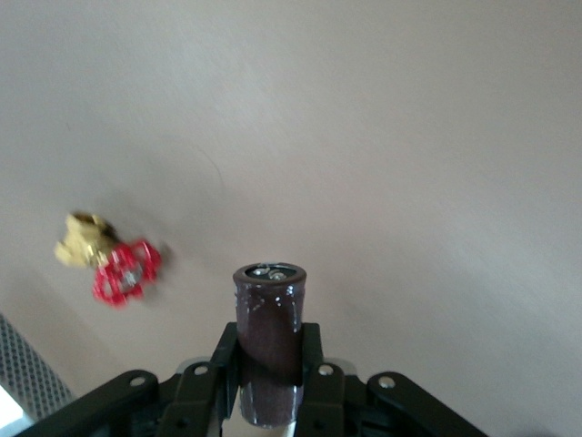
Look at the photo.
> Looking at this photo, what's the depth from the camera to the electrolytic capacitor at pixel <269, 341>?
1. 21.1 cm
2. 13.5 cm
2
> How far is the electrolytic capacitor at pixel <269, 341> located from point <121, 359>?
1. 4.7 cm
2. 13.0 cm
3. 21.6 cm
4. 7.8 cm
3
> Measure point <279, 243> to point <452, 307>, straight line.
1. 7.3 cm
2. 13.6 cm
2
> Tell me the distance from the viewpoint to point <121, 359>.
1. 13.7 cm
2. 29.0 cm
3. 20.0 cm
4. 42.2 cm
2
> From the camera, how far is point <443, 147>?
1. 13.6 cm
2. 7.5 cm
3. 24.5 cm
3
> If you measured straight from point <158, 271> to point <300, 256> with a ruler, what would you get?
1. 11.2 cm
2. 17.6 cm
1
